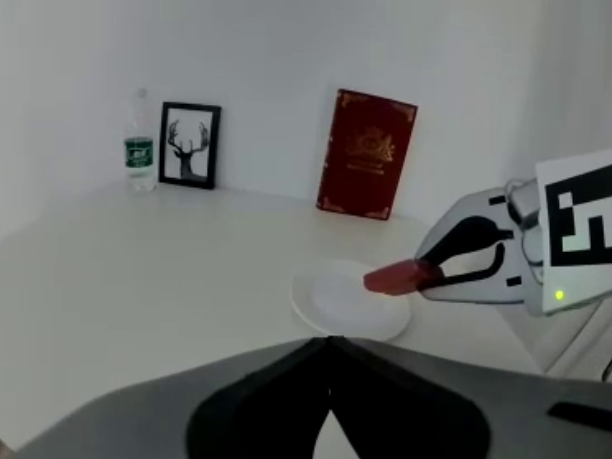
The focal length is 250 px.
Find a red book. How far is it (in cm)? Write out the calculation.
Position in the image: (366, 155)
Edge pixels: (327, 148), (403, 163)
Size in pixels = √((403 − 327)² + (163 − 148)²) = 77 px
Physical size ≈ 17.4 cm
Distance = focal length × physical size ÷ size in pixels = 250 × 17.4 ÷ 77 = 56.5 cm
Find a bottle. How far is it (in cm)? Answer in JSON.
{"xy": [137, 158], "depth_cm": 46.1}
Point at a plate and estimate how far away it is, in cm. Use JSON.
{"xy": [326, 303], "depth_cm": 28.7}
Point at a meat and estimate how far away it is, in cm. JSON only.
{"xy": [395, 273], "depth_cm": 21.4}
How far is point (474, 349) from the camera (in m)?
0.243
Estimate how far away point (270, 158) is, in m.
0.587
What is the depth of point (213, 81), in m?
0.520
